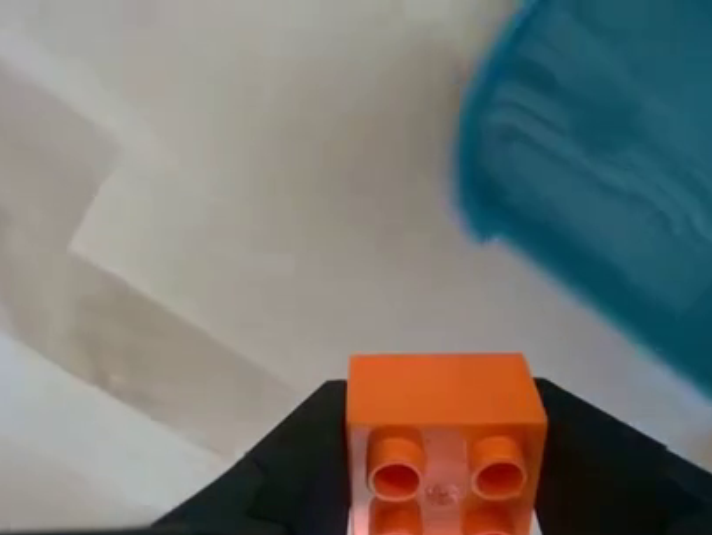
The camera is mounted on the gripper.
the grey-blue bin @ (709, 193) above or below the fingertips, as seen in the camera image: Above.
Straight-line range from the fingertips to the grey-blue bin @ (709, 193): 0.183 meters.
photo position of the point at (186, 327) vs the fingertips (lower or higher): Higher.
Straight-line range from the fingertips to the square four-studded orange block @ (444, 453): 0.020 meters.
